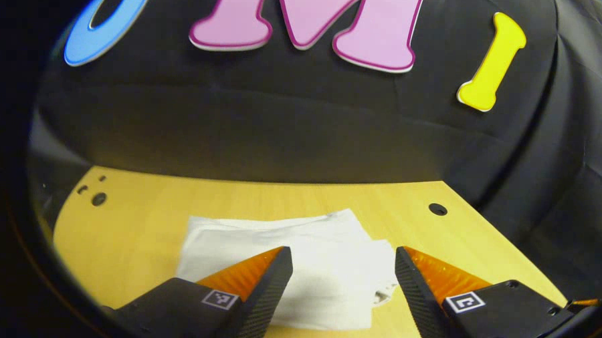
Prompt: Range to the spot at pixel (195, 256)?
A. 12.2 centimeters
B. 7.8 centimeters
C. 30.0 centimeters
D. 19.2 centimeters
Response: C

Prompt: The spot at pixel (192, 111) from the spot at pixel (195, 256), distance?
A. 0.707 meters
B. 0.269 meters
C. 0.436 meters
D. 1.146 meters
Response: B

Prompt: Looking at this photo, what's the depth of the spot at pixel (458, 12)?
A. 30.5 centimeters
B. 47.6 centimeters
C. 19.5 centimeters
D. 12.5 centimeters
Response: C

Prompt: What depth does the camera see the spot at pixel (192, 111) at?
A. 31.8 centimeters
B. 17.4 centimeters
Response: A

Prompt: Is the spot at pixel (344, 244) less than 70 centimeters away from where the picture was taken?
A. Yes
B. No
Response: A

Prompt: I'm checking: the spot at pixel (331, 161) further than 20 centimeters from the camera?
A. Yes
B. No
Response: A

